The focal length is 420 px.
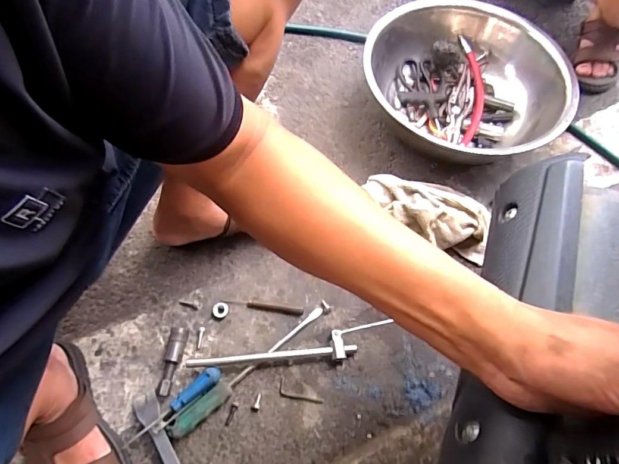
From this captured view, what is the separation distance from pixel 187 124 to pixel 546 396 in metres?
0.26

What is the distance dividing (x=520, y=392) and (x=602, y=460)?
51 mm

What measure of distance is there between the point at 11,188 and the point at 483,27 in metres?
0.90

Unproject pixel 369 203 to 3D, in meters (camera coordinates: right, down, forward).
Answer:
(0.043, -0.020, 0.301)

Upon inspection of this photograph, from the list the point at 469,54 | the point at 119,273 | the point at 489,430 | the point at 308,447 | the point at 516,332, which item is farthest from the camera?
the point at 469,54

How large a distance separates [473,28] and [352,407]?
2.517 ft

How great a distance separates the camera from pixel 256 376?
0.61 meters

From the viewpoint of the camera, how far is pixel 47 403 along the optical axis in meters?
0.49

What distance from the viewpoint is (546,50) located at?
0.79m

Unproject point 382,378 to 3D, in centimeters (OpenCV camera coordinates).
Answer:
(10.7, 21.5, 61.3)

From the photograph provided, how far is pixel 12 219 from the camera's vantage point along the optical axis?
0.673 feet

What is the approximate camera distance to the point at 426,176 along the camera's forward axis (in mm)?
780

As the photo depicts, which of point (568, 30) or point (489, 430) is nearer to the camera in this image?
point (489, 430)

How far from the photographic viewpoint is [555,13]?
0.98 m

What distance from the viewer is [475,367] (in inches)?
10.33

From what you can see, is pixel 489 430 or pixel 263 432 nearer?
pixel 489 430

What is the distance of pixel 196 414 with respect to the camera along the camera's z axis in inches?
22.48

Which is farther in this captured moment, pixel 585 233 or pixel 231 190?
pixel 585 233

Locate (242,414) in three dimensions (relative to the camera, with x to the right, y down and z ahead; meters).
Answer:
(-0.095, 0.260, 0.594)

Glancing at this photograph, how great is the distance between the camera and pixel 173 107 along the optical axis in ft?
0.74

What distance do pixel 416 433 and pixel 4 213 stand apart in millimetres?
522

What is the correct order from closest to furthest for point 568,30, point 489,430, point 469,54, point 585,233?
1. point 489,430
2. point 585,233
3. point 469,54
4. point 568,30

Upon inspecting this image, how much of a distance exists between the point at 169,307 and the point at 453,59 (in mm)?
723
